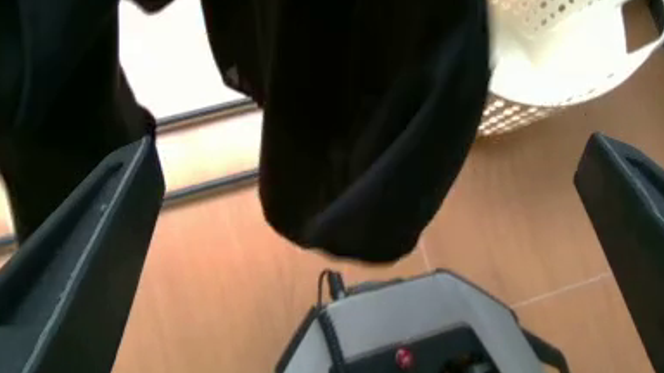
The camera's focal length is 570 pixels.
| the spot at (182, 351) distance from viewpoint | 1142 millimetres |
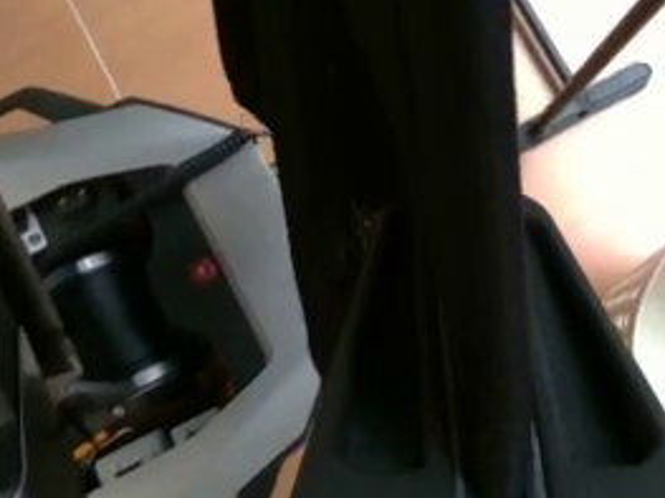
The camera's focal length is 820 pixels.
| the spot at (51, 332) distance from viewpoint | 446 millimetres |
